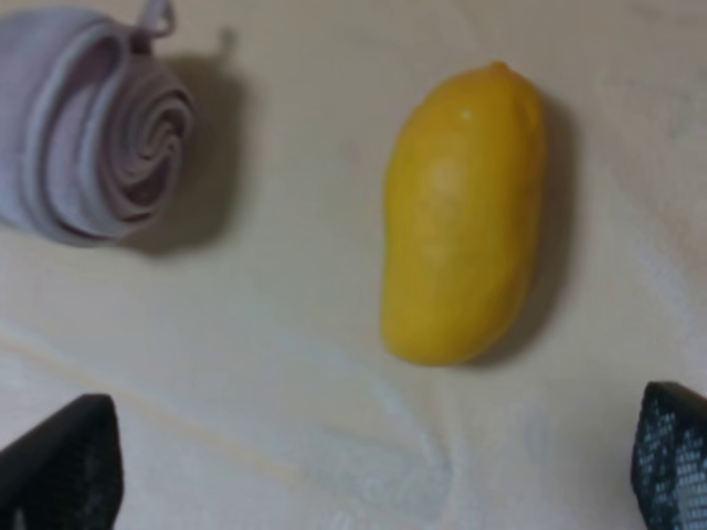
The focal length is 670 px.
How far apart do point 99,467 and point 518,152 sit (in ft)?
0.609

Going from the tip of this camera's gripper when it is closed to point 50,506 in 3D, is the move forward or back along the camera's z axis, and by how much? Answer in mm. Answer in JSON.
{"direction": "back", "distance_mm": 38}

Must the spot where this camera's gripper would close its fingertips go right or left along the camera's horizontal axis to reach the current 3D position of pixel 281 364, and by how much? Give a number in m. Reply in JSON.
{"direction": "left", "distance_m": 0.038}

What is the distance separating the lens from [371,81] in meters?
0.299

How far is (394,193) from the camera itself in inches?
10.09

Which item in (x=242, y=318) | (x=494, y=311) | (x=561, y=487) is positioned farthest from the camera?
(x=242, y=318)

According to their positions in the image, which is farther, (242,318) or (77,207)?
(242,318)

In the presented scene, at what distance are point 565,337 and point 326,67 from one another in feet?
0.517

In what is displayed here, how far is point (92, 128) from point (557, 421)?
221 mm

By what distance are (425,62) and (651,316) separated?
0.463 ft

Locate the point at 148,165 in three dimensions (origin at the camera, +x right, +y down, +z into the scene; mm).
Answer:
(-88, -43, 287)

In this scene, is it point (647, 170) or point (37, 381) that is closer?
point (647, 170)

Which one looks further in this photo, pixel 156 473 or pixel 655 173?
pixel 156 473

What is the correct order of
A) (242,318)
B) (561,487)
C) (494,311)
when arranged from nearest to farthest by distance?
(494,311)
(561,487)
(242,318)

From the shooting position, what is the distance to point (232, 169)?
0.319 m

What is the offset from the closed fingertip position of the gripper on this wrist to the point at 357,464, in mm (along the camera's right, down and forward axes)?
(-2, 62, 192)

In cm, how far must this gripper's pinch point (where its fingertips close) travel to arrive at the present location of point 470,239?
13.4

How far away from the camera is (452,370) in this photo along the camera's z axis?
297 millimetres

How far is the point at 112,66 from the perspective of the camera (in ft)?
0.848

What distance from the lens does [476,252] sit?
0.797 feet

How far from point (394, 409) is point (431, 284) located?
82 mm

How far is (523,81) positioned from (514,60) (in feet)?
0.122

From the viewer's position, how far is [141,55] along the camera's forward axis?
0.905 feet

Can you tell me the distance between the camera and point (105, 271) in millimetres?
341

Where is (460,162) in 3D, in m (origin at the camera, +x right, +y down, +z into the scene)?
(0.037, -0.036, 0.238)

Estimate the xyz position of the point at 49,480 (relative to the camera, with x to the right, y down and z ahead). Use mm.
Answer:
(-39, 27, 86)

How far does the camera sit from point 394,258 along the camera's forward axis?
0.854 ft
